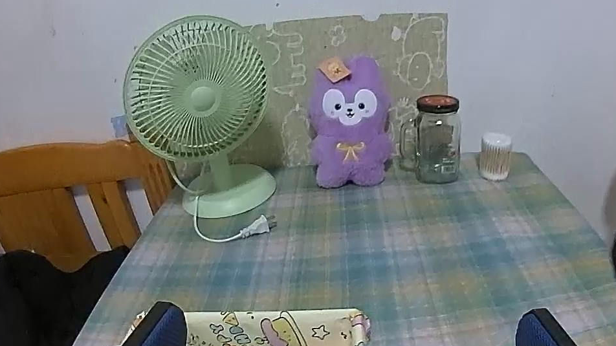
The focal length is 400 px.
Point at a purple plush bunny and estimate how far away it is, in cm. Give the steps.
Position in the image: (349, 129)
Edge pixels: (347, 61), (353, 183)
Span in the image = sqrt((353 - 347)**2 + (183 - 61)**2) = 122 px
Physical span ~ 21.5 cm
Depth = focal length * physical span / span in the image = 400 * 21.5 / 122 = 70.5 cm
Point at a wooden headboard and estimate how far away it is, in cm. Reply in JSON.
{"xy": [41, 193], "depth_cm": 75.5}
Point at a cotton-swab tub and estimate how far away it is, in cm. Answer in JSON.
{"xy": [495, 156], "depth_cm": 65.1}
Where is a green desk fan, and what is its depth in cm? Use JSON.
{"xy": [196, 103], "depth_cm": 49.4}
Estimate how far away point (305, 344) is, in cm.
30.5
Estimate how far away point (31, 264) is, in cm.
68.3
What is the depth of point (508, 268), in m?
0.465
